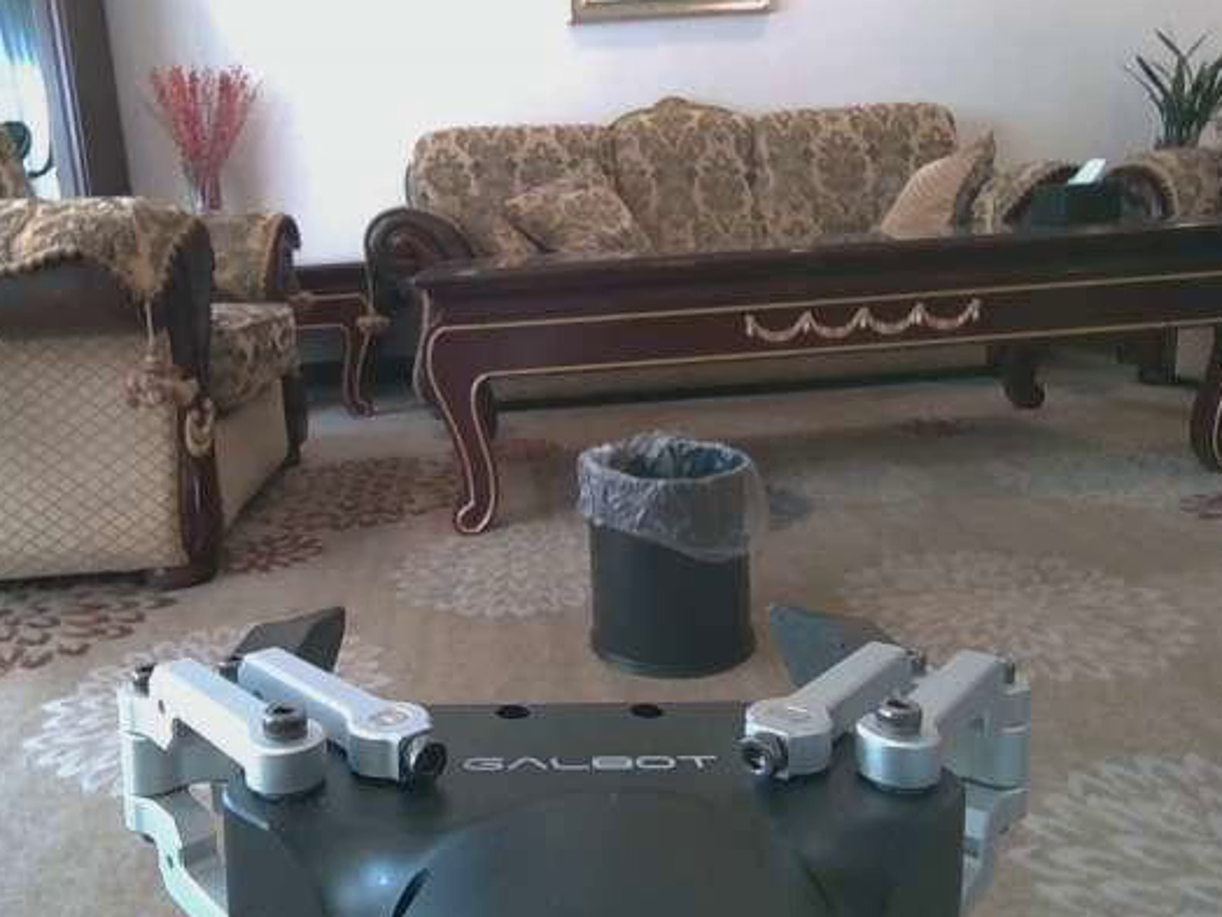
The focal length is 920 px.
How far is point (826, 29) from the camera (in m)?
3.608
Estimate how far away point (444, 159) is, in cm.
337.3
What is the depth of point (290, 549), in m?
1.784
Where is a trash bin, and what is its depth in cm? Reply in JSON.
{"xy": [672, 505], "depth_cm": 112.3}
